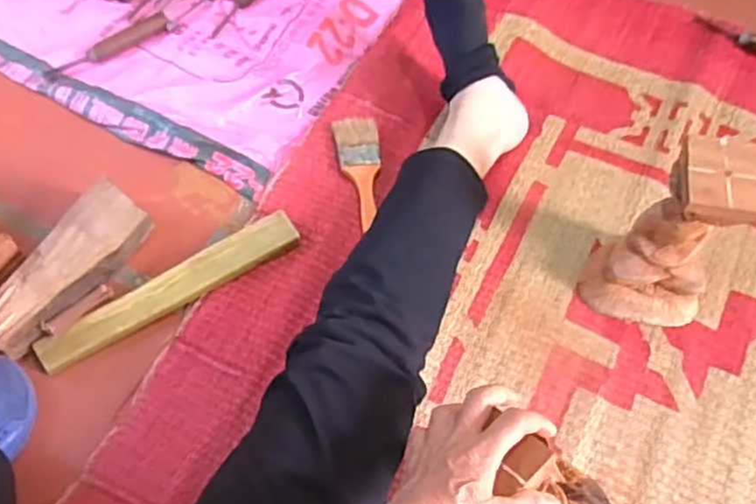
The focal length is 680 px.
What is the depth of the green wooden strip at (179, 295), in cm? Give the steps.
Edges: (39, 364), (293, 223)
Physical span ≈ 30.0 cm
Span in the image = √((293 − 39)² + (364 − 223)²) = 291 px
Depth = focal length × physical span ÷ span in the image = 680 × 30.0 ÷ 291 = 70.1 cm
